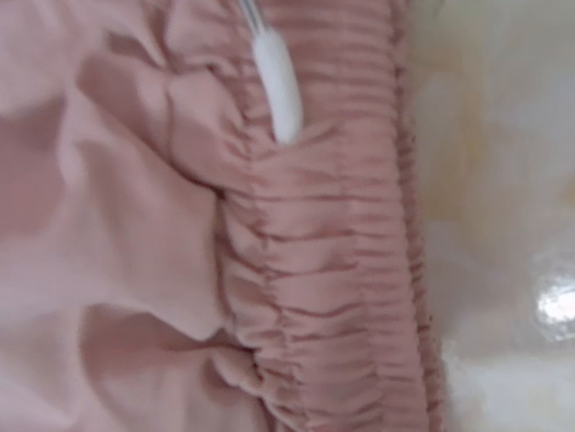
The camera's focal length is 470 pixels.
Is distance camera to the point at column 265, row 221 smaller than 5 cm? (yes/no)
No
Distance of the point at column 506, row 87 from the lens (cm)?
9.4
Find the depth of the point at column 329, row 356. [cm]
11.2
